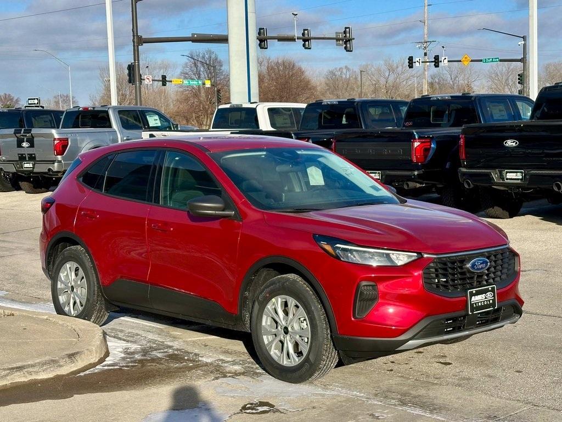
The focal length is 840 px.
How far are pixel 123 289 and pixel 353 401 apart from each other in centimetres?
252

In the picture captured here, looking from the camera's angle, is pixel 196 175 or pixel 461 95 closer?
pixel 196 175

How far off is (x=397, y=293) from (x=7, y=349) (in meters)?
2.98

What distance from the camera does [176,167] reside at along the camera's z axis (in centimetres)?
676

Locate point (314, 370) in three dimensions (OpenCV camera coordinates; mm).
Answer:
(220, 1055, 5523)

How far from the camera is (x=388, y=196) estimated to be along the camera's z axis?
6.88 meters

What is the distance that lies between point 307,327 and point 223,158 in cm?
167

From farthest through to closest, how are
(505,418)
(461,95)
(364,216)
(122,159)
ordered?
(461,95), (122,159), (364,216), (505,418)

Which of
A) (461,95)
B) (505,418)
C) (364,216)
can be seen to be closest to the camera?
(505,418)

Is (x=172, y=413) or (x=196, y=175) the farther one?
(x=196, y=175)

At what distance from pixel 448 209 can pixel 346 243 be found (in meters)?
1.49

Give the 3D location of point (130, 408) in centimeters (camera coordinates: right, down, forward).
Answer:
(-95, 124, 526)

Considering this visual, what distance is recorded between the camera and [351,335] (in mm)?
5355

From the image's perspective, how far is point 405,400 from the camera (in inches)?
208

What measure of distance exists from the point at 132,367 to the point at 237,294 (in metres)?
0.99

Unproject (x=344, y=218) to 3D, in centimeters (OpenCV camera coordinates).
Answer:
(44, 5, 579)

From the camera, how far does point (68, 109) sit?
889 inches

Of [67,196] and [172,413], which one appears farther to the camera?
[67,196]

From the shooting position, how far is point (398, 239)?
5438mm

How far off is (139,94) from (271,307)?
31.2 meters

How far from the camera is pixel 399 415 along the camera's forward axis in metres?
5.00

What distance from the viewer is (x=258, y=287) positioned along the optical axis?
19.5ft

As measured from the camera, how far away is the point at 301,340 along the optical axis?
5.62 metres
